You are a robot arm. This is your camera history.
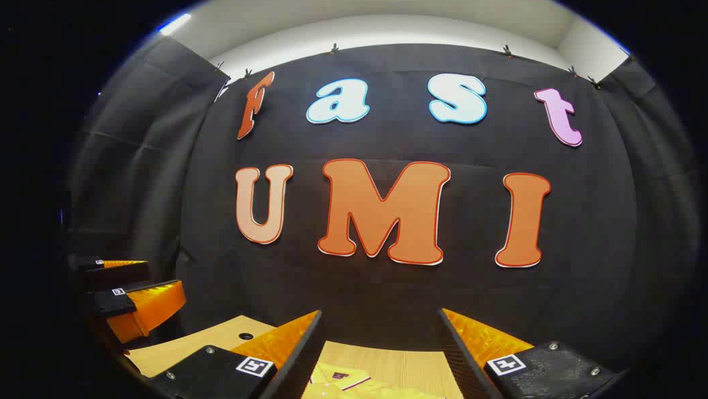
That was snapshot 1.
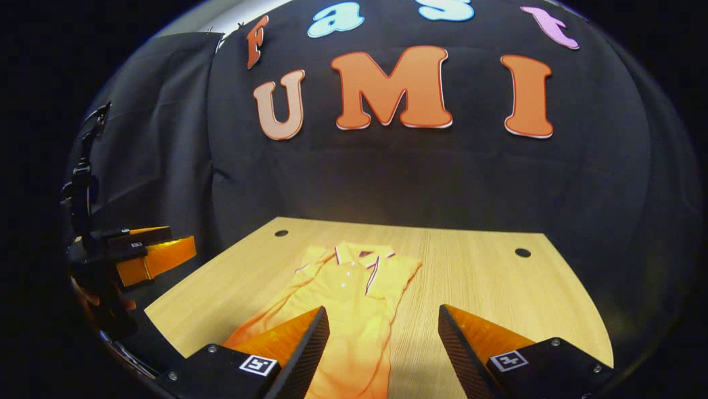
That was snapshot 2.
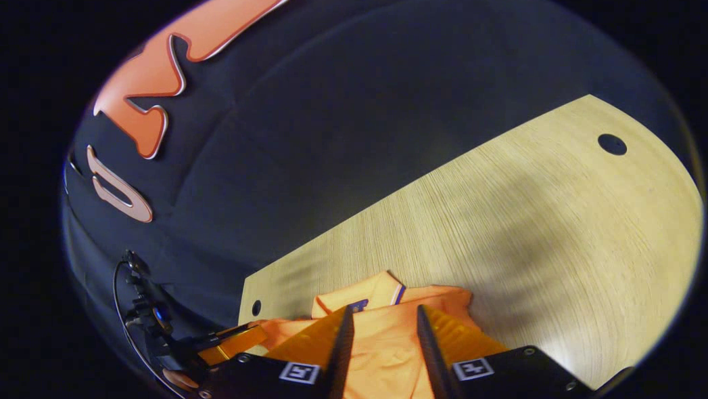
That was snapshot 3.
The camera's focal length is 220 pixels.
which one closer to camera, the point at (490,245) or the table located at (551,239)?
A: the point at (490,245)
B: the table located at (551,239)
B
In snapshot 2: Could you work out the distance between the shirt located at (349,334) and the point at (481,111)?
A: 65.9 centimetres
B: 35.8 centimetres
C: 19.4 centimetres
A
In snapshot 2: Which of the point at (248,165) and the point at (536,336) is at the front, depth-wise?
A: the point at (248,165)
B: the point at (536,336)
B
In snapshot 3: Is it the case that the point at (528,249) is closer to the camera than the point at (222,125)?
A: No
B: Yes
B
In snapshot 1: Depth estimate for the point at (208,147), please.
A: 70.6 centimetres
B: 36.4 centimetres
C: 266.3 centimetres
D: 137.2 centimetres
A
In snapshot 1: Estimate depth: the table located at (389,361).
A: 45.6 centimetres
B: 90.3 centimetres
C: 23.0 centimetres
A
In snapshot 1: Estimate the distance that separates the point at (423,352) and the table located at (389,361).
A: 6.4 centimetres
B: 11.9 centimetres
B
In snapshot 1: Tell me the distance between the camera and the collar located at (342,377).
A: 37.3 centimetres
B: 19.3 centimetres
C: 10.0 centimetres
A
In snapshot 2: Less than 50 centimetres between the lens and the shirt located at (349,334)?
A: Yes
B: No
A
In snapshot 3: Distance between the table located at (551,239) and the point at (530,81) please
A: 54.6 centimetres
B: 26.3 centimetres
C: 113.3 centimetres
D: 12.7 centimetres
B
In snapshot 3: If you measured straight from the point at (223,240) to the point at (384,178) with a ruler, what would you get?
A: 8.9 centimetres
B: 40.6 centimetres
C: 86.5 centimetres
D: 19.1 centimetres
B
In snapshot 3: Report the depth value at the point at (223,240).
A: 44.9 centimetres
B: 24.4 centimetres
A
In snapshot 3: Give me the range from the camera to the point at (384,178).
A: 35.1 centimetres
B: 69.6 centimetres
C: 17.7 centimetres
A
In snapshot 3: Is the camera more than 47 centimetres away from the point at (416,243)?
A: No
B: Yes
A
